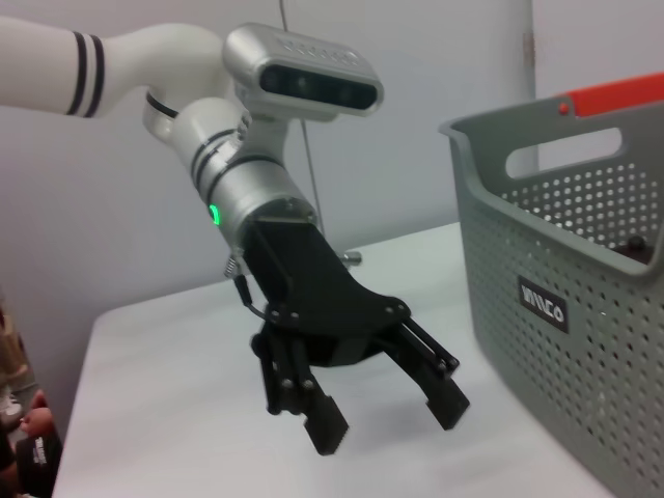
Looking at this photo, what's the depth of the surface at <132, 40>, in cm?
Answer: 50.9 cm
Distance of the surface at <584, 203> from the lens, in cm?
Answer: 56.5 cm
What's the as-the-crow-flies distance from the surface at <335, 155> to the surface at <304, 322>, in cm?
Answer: 48.0 cm
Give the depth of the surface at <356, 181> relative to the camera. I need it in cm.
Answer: 82.9 cm
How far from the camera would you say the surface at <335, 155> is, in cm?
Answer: 80.8 cm
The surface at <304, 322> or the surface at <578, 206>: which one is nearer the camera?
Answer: the surface at <304, 322>
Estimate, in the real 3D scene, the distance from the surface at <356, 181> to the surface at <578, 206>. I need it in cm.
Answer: 33.0 cm
